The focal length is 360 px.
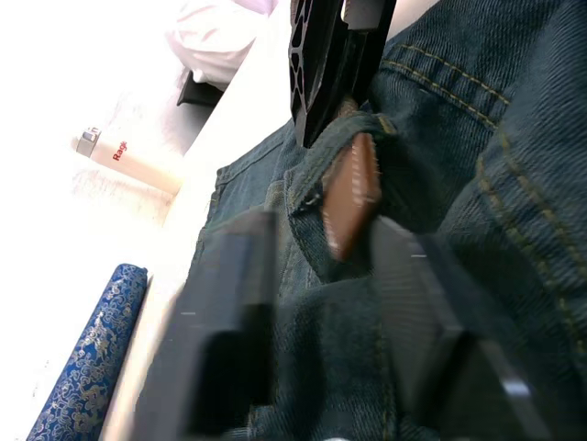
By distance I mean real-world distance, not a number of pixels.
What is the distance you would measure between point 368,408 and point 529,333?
0.138ft

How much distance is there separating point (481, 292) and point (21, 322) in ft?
2.181

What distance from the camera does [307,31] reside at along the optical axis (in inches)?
6.11

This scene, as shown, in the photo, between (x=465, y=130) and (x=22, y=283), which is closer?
(x=465, y=130)

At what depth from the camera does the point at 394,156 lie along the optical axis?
13.3 centimetres

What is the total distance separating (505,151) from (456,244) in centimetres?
2.7

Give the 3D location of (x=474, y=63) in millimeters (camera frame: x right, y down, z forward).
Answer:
(65, -55, 126)

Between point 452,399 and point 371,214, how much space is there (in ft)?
0.167

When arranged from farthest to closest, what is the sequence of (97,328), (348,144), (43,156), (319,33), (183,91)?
1. (183,91)
2. (43,156)
3. (97,328)
4. (319,33)
5. (348,144)

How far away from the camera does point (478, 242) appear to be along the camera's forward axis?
0.290 feet

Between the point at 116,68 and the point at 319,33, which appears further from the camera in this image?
the point at 116,68

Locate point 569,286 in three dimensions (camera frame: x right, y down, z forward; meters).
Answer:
(0.056, 0.014, 0.071)

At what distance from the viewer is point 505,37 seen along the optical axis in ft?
0.393

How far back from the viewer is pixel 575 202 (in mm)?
74

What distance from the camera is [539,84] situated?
3.68 inches

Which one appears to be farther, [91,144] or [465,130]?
[91,144]

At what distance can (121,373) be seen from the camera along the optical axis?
532mm

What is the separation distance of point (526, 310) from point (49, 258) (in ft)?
2.305

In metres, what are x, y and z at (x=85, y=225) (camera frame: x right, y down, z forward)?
(-0.382, 0.013, 0.663)

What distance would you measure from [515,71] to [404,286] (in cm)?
8.9

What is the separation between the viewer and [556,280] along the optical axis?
7.3 cm

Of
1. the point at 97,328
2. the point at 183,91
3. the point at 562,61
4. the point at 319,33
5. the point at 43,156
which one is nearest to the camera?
the point at 562,61

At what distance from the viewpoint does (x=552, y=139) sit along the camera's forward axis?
0.082 m
